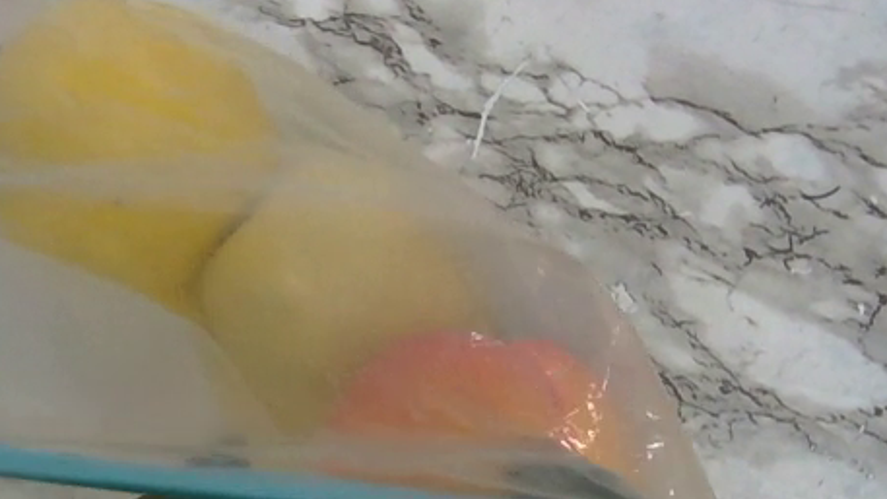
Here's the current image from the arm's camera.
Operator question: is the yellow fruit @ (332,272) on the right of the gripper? no
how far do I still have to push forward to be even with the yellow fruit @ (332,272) 90 millimeters or so.
